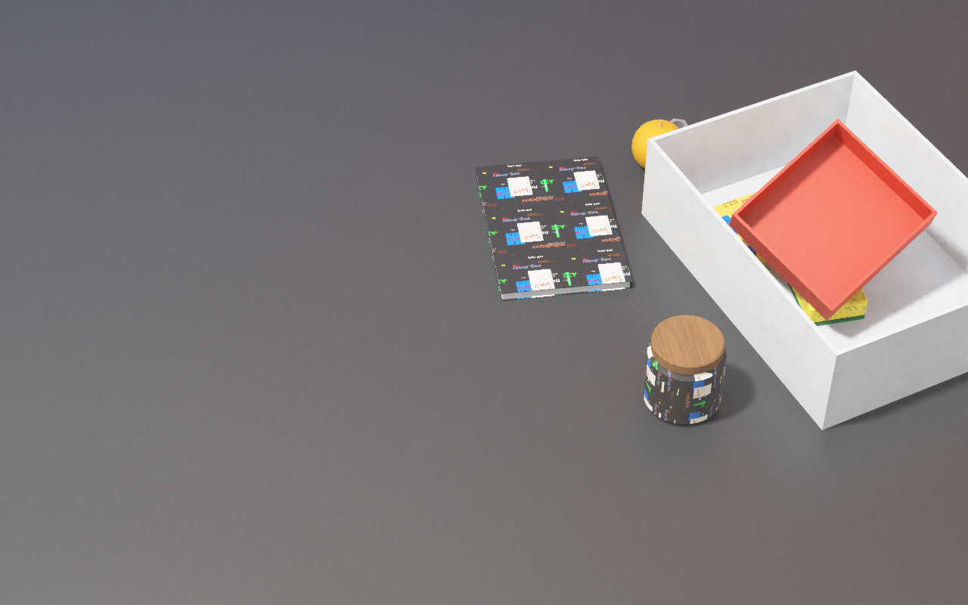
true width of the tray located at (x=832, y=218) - 0.18 m
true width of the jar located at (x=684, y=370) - 0.09 m
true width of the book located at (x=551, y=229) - 0.16 m
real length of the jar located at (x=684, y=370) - 0.12 m
